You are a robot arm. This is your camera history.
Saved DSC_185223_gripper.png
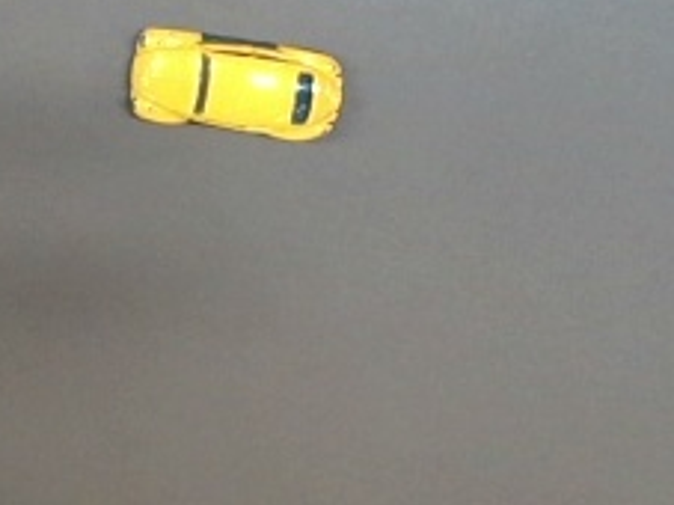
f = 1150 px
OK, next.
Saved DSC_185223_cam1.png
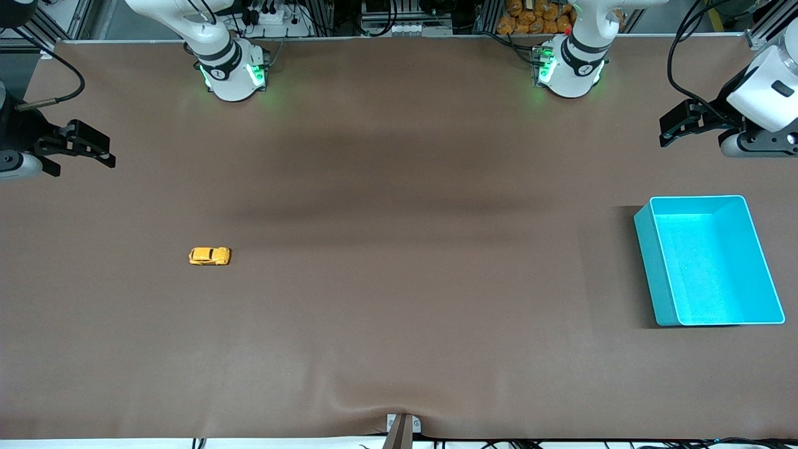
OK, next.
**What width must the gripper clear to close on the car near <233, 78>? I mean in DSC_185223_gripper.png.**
0.042 m.

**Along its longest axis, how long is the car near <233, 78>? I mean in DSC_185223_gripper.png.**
0.106 m.

